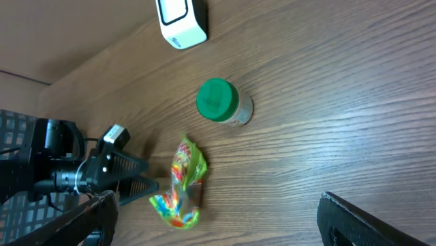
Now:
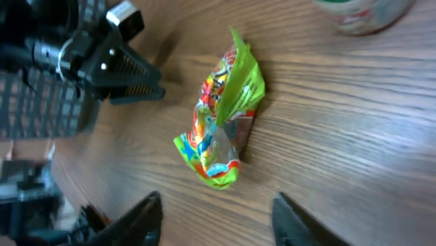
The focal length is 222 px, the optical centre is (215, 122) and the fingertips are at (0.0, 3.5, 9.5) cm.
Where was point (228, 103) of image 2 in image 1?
[187, 178]
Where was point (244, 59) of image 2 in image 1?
[195, 152]
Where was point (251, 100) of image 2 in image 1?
[199, 174]
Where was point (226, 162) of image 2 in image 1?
[191, 211]
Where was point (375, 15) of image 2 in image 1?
[239, 120]
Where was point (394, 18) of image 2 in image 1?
[249, 118]
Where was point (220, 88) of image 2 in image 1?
[184, 170]
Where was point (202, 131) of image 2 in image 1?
[177, 196]
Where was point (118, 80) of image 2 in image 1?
[116, 176]
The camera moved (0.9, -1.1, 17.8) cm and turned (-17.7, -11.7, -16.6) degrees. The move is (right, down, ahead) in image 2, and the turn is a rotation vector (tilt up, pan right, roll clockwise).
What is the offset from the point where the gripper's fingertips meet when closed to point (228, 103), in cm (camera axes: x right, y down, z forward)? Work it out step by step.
Same point in image 1: (187, 178)
Lens distortion: small
With the camera's turn undone = (187, 178) rotated by (17.7, 11.7, 16.6) degrees = (228, 105)
Shift in y = 105 - 103 = 2 px, too small to triangulate
Depth by eye ≈ 21.9 cm
Right of the camera = (x - centre x) * depth / focal length = (228 - 215) * 21.9 / 222 = 1.3 cm
Down from the camera = (y - centre y) * depth / focal length = (103 - 122) * 21.9 / 222 = -1.9 cm
From the fingertips = (right, down, depth) - fingertips = (1.3, -1.9, 21.9) - (0.0, 3.5, 9.5) = (1.3, -5.4, 12.4) cm
Between the fingers? no
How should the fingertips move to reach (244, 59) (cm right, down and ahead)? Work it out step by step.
Same point in image 1: (195, 152)
Lens distortion: small, but there's too little parallax to triangulate reliably
Depth by eye ≈ 22.1 cm
Right of the camera = (x - centre x) * depth / focal length = (244 - 215) * 22.1 / 222 = 2.9 cm
Down from the camera = (y - centre y) * depth / focal length = (59 - 122) * 22.1 / 222 = -6.3 cm
From the fingertips = (right, down, depth) - fingertips = (2.9, -6.3, 22.1) - (0.0, 3.5, 9.5) = (2.9, -9.8, 12.6) cm
Between the fingers? no
